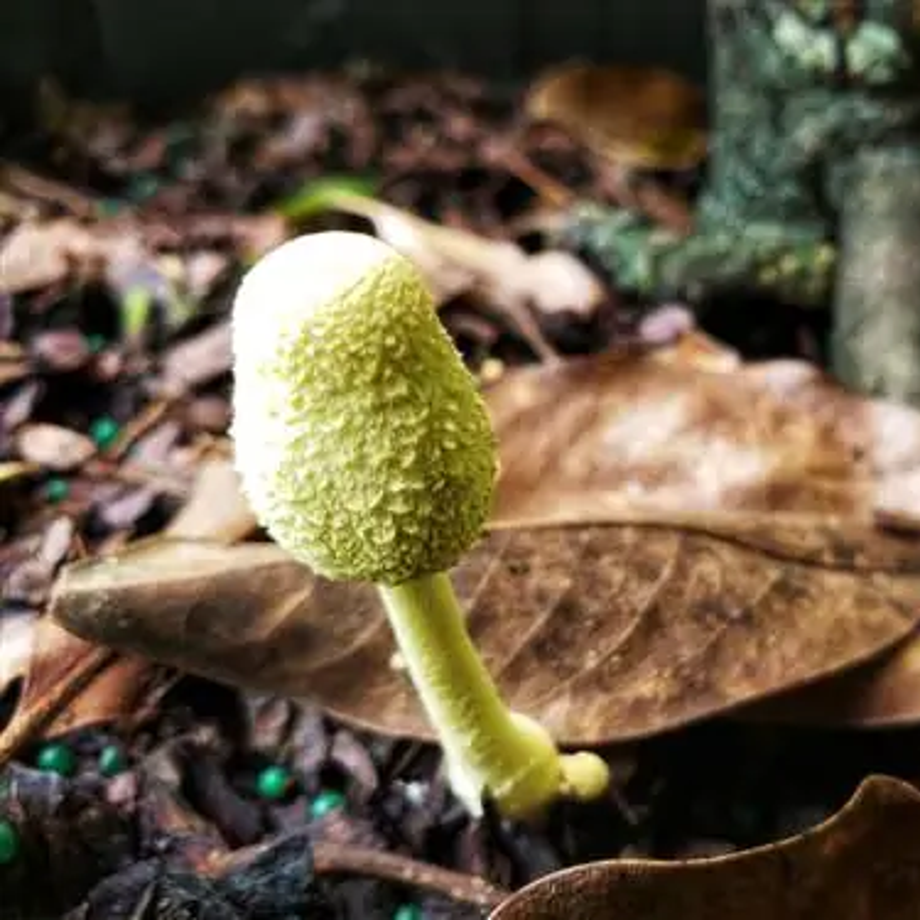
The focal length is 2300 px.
**Question:** In three-dimensional space, how far apart are the mushroom near (386, 486) and the twig near (406, 872)? Give it in centimeters.
**Answer:** 4.0 centimetres.

**Question:** How far from the mushroom stem near (479, 712) is the curled dry leaf near (538, 619)? Give it in centimeters.
**Answer:** 1.7 centimetres.

**Question:** What depth would a depth sensor at the camera report for the curled dry leaf near (538, 619)? Give it in centimeters.
**Answer:** 20.5 centimetres.

**Question:** Camera-wise, the mushroom or the spot at (678, 724), which is closer?
**Answer:** The mushroom.

**Question:** How do the twig near (406, 872) and the spot at (207, 354) compare, which is closer to the camera?
**Answer:** The twig near (406, 872).

